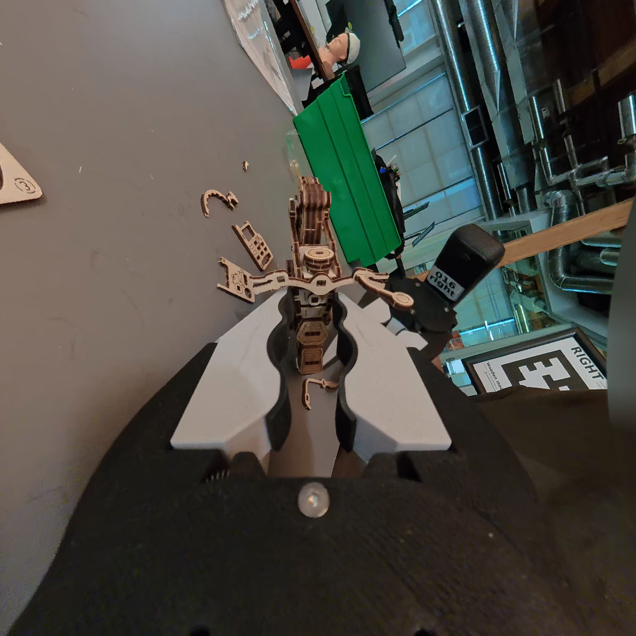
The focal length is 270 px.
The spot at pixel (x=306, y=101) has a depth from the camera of 277.5 cm.
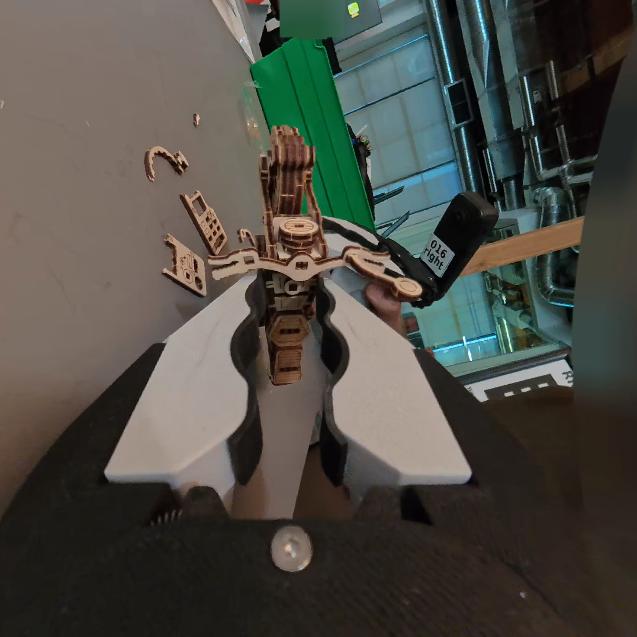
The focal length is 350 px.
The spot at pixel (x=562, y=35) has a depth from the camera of 366.3 cm.
